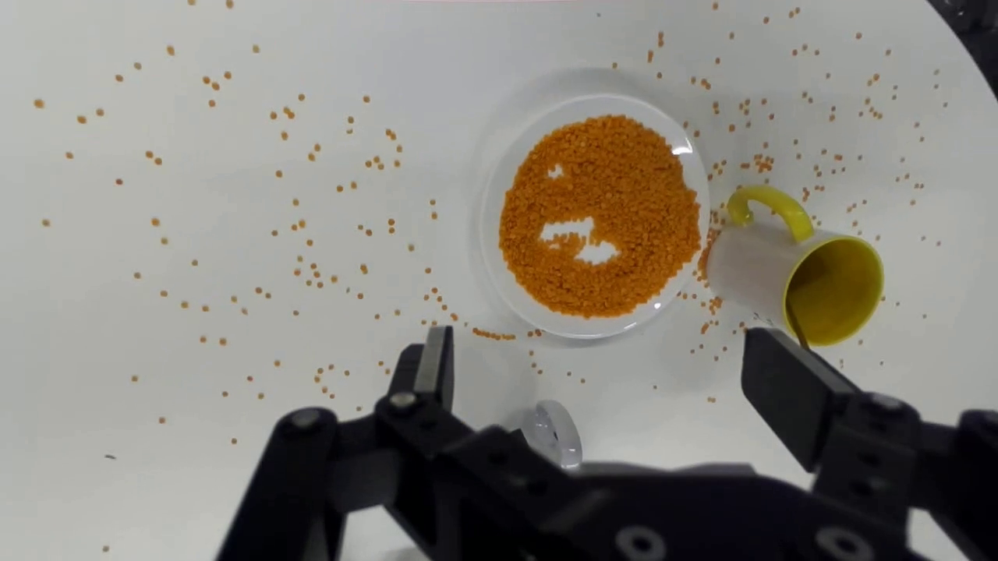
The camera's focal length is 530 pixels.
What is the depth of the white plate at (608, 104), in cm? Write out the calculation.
True size ≈ 18.7 cm
Edges: (514, 312), (676, 123)
Size in the image = sqrt((676 - 514)^2 + (312 - 123)^2) = 249 px
Distance = focal length * true size / size in the image = 530 * 18.7 / 249 = 39.8 cm
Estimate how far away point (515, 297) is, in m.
0.41
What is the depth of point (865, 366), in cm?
52.4
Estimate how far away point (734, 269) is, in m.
0.43
